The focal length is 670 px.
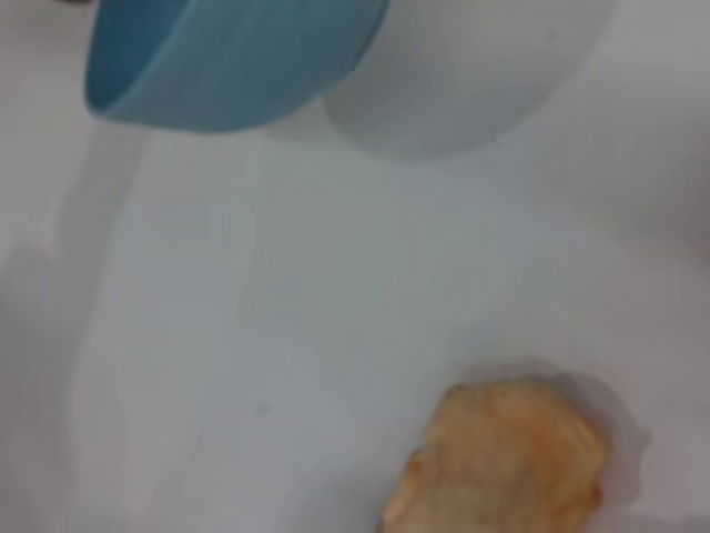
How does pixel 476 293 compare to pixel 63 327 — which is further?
pixel 63 327

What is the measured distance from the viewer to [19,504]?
38.5 centimetres

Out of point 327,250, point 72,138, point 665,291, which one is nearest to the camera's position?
point 665,291

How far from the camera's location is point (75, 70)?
49.4cm

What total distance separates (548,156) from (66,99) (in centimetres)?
36.9

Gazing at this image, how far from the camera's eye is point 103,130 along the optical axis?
0.45 meters

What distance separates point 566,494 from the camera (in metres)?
0.21

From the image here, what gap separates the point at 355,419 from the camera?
0.29 m

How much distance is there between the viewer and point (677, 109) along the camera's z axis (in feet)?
0.82

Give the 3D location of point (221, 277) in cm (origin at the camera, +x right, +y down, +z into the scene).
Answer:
(-7.4, 0.5, 35.3)

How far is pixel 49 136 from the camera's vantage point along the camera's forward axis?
0.49 meters

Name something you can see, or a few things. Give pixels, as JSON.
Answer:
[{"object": "bowl", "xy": [223, 56]}, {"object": "bread", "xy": [506, 468]}]

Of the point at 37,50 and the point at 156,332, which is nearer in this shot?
the point at 156,332

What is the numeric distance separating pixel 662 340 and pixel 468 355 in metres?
0.07

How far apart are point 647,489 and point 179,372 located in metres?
0.23

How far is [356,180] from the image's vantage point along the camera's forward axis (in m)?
0.32

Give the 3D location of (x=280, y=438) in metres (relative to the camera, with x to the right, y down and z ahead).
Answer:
(-0.037, 0.077, 0.304)

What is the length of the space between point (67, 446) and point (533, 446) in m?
0.28
